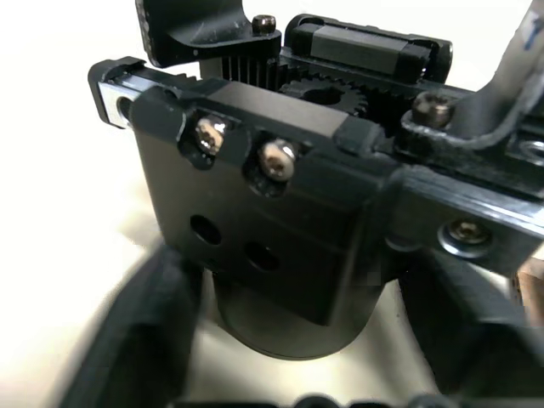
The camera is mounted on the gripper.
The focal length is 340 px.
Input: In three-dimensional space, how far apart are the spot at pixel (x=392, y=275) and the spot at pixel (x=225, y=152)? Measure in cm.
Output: Around 4.8 cm.
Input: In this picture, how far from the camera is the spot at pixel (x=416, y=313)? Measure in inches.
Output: It's about 2.9 in away.
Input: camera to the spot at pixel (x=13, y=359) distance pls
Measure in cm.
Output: Estimated at 8.1 cm.
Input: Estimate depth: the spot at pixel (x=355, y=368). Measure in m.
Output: I'd estimate 0.085 m.
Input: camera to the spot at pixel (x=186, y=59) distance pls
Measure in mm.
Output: Approximately 72 mm.
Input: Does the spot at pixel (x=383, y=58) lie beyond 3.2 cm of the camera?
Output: yes
